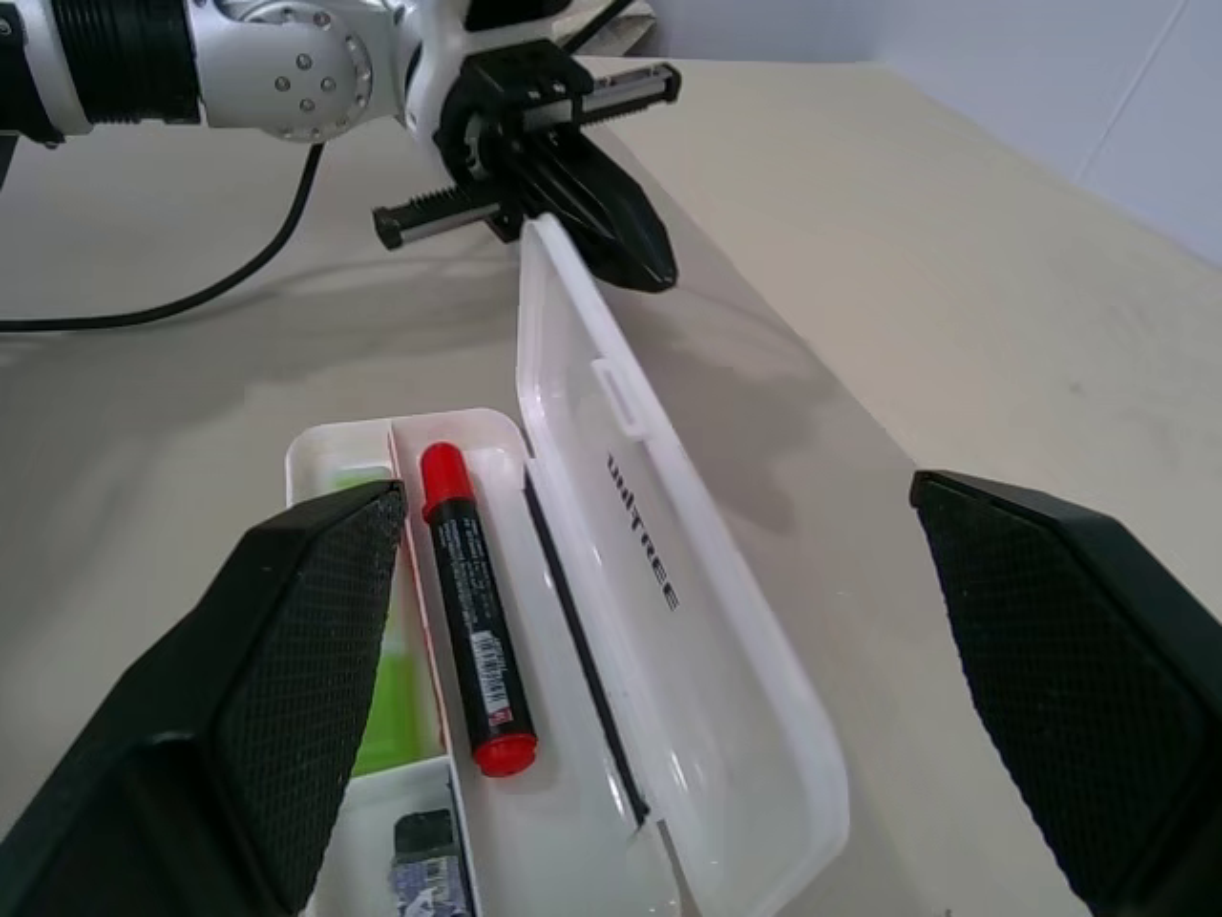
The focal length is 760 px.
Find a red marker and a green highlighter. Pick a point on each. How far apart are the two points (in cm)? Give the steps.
Red marker: at (499, 725), depth: about 21.6 cm
Green highlighter: at (392, 744), depth: about 21.5 cm
Difference across the image: about 3.1 cm
Depth difference = 21.6 - 21.5 = 0.1 cm
Distance = sqrt(difference across the image^2 + depth difference^2) = sqrt(3.1^2 + 0.1^2) = 3.1 cm
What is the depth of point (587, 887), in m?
0.205
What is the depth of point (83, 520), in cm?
25.4
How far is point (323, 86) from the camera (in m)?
0.279
